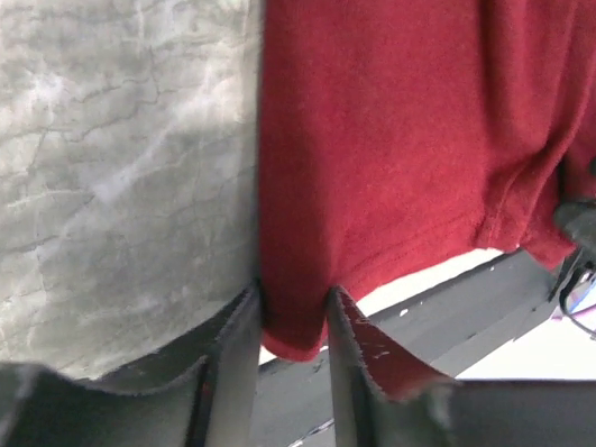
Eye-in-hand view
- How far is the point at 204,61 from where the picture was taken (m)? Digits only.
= 0.100
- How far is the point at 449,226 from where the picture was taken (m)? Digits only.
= 0.188
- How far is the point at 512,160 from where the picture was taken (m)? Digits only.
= 0.179
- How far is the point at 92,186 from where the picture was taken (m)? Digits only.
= 0.100
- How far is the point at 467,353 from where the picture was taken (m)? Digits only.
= 0.319
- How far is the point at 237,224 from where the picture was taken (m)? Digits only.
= 0.131
